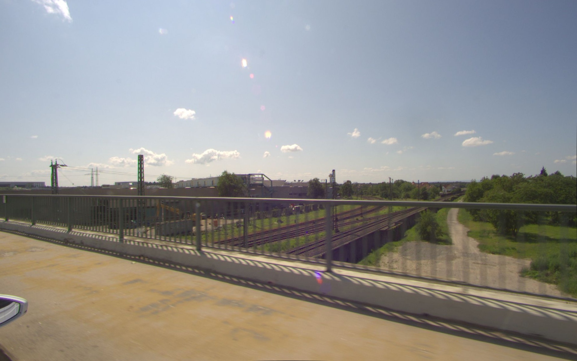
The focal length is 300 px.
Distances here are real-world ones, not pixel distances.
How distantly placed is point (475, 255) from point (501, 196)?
18.3 m

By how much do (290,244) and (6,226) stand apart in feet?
133

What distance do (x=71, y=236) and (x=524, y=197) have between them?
6211 cm

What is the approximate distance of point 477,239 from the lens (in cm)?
5097

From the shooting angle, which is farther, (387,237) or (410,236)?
(410,236)

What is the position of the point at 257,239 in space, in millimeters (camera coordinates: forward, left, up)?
(53922, 5753, -9361)

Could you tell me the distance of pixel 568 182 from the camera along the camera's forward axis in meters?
66.0

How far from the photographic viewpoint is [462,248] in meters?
43.4

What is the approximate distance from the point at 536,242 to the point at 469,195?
1210 inches

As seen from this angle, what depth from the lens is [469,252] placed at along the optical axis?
40972mm

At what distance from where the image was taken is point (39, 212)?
29.1ft

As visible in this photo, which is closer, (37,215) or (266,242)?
(37,215)

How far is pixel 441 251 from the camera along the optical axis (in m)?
42.3

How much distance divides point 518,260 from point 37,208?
1821 inches

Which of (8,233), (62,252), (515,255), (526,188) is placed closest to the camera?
(62,252)

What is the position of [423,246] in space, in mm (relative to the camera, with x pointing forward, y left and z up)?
(45365, -20709, -8960)

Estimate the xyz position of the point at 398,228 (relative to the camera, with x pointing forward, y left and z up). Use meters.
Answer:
(53.75, -19.90, -7.47)

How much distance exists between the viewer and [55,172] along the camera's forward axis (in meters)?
38.3

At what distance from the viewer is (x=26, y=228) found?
8.95 meters

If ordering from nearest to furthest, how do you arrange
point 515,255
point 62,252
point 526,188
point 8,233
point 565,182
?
point 62,252, point 8,233, point 515,255, point 526,188, point 565,182

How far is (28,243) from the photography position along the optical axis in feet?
23.6

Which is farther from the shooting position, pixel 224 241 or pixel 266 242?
pixel 224 241

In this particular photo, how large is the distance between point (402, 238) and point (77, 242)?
2241 inches
